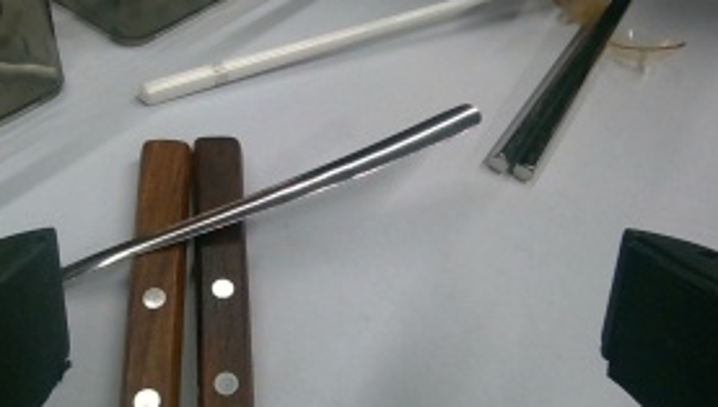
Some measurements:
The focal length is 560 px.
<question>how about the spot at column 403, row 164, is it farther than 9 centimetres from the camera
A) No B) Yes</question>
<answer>B) Yes</answer>
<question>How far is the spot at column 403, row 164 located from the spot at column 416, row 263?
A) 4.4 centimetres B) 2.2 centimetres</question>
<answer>A) 4.4 centimetres</answer>
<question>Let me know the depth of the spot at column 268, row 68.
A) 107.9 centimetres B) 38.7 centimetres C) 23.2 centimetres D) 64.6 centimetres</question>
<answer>C) 23.2 centimetres</answer>
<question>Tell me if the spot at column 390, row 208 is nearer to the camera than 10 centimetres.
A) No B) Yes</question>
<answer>A) No</answer>
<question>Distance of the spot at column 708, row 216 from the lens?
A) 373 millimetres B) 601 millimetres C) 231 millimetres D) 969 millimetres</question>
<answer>C) 231 millimetres</answer>
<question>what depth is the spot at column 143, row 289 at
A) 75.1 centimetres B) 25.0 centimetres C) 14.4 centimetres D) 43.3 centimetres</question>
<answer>C) 14.4 centimetres</answer>
